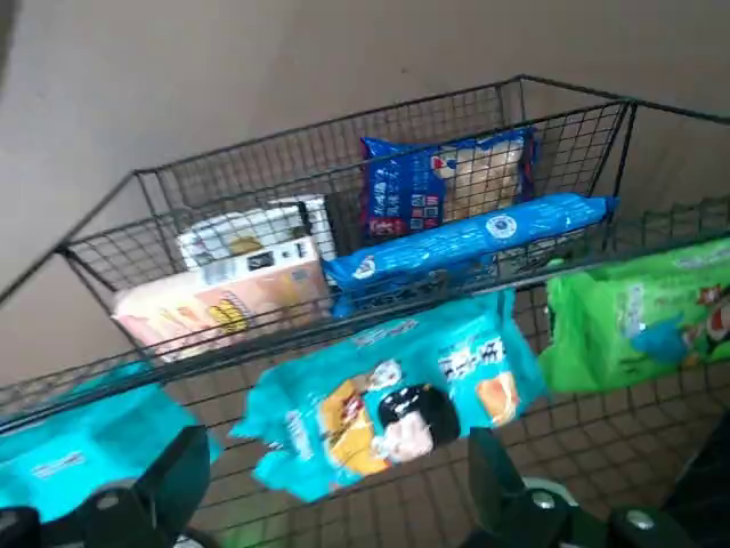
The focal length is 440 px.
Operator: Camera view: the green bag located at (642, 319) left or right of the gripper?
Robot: right
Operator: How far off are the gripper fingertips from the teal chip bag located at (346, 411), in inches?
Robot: 0.3
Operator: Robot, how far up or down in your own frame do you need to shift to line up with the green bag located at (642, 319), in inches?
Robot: 1.6 up
